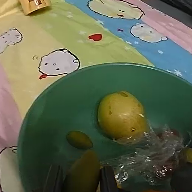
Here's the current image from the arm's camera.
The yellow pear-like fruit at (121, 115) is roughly 2.1 in across.
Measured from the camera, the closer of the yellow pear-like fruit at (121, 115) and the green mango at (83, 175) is the green mango.
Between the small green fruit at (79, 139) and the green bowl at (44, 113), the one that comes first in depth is the green bowl.
